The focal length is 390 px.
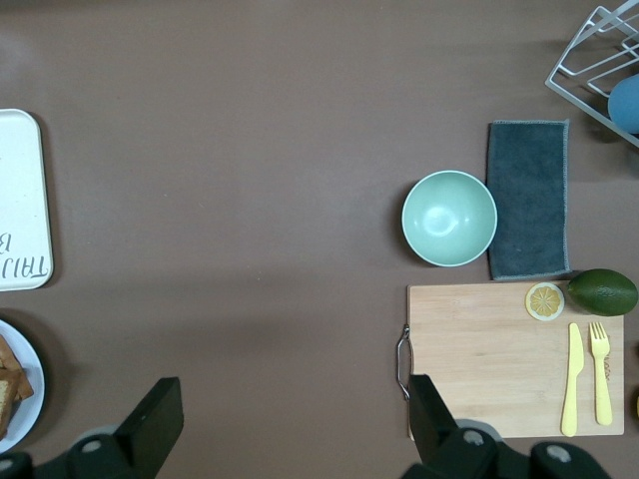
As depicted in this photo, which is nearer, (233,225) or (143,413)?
(143,413)

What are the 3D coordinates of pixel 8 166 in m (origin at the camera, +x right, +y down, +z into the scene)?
(-0.463, -0.111, 0.565)

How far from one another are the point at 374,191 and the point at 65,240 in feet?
1.54

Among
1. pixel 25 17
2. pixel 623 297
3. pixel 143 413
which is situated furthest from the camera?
pixel 25 17

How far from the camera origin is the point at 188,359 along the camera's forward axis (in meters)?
0.58

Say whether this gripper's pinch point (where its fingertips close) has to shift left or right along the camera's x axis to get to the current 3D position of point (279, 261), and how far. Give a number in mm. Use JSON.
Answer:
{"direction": "left", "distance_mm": 53}

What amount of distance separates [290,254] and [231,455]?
320 millimetres

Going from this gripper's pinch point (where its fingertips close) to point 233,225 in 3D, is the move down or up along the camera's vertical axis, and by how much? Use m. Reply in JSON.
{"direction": "up", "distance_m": 0.084}

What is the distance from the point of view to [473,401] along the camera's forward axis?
0.58 metres

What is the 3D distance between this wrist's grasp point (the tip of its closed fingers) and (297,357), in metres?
0.44

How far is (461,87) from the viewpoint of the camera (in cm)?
58.1

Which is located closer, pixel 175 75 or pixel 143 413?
pixel 143 413

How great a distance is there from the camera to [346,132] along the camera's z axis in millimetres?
579

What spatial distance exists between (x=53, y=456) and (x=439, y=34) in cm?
86.4

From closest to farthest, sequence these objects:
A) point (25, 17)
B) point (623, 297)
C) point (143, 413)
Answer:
1. point (143, 413)
2. point (623, 297)
3. point (25, 17)

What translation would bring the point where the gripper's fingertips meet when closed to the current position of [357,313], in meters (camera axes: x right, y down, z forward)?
(0.065, 0.050, 0.421)

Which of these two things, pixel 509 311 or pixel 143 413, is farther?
pixel 509 311

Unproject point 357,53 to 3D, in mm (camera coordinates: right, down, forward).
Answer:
(54, -282, 576)

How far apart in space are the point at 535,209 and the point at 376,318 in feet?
0.96

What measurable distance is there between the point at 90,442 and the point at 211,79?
1.849ft

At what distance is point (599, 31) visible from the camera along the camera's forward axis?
0.58 meters

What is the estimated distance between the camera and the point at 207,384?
582mm

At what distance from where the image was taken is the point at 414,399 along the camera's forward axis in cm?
13.9

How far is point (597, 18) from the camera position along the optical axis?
582 millimetres

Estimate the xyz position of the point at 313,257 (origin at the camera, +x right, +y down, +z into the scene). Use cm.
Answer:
(-1.3, 2.5, 58.2)

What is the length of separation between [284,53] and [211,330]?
0.43 metres

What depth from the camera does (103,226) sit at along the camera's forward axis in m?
0.57
